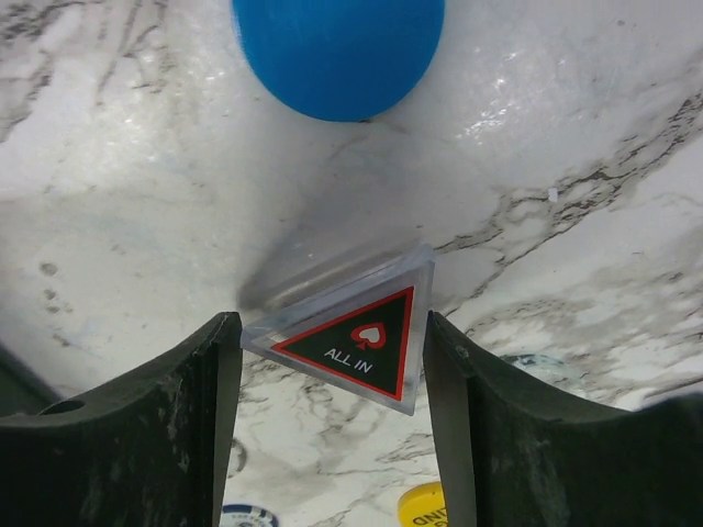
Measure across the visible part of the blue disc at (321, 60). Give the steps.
True size ≈ 4.6 cm
Opposite edges: (248, 60), (430, 60)
Size in pixels = 430 - 248 = 182 px
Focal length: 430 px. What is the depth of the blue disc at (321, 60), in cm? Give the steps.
Distance from the camera = focal length · true size / size in pixels = 430 · 4.6 / 182 = 10.9 cm
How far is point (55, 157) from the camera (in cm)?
12.7
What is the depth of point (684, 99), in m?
0.11
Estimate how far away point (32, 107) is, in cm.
11.9
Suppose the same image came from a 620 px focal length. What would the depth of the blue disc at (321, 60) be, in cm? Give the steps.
Distance from the camera = focal length · true size / size in pixels = 620 · 4.6 / 182 = 15.7 cm
